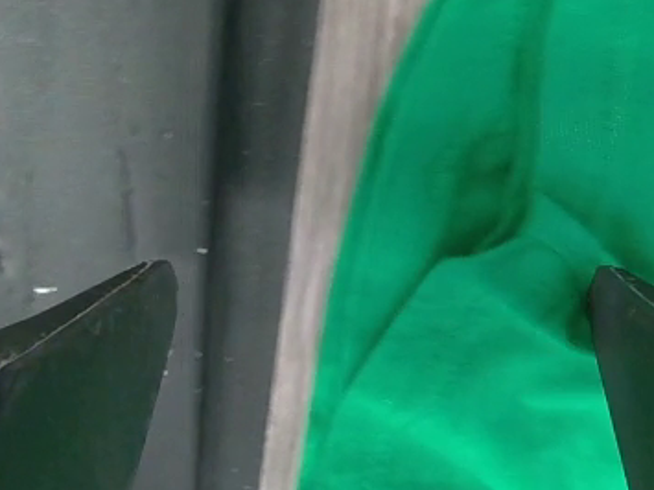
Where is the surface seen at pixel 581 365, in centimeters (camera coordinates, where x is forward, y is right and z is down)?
(16.6, 5.9, 2.8)

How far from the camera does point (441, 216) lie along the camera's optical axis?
0.518 feet

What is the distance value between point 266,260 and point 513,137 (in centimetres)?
6.5

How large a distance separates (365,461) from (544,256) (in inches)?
2.98

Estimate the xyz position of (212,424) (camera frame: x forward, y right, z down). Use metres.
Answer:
(0.203, -0.031, 0.048)

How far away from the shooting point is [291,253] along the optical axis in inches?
6.79

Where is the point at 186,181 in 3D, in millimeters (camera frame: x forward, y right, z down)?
(162, -31, -14)

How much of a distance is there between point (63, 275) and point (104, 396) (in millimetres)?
67

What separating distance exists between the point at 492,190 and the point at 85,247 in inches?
3.70

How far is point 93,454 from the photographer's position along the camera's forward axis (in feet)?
0.377

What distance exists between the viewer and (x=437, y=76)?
14.3cm

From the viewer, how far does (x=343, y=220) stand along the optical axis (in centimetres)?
16.7

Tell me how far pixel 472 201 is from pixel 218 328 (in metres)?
0.072

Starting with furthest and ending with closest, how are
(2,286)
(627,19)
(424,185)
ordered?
(2,286) → (424,185) → (627,19)

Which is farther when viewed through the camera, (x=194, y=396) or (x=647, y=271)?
(x=194, y=396)

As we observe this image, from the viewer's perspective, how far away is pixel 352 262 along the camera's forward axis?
16.8 cm

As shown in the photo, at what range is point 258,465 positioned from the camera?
0.211m

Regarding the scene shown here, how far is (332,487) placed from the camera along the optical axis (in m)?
0.198

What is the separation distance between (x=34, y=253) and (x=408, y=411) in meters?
0.097

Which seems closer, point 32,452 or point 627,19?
point 32,452

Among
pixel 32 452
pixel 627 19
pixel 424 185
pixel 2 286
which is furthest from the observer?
pixel 2 286

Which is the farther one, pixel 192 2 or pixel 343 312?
pixel 343 312

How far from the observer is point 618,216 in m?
0.152
